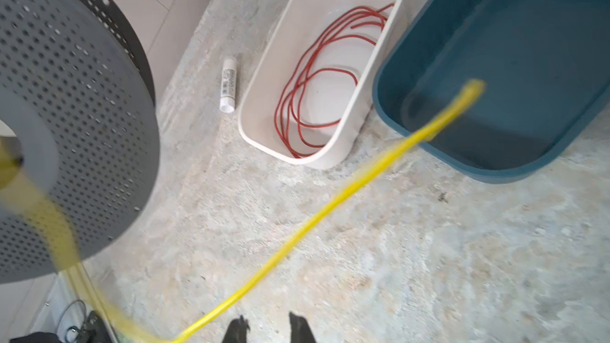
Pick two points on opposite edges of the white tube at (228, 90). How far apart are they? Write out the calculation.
Actual size ~ 10.0 cm
Endpoints: (227, 114), (230, 57)
Size in the image = sqrt((230 - 227)**2 + (114 - 57)**2) = 57 px
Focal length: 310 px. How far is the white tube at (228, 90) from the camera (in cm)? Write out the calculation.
Distance = focal length * actual size / size in the image = 310 * 10.0 / 57 = 54.4 cm
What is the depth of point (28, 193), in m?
0.184
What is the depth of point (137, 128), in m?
0.183
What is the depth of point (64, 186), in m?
0.188
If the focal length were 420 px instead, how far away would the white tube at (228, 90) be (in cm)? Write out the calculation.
Distance = focal length * actual size / size in the image = 420 * 10.0 / 57 = 73.7 cm
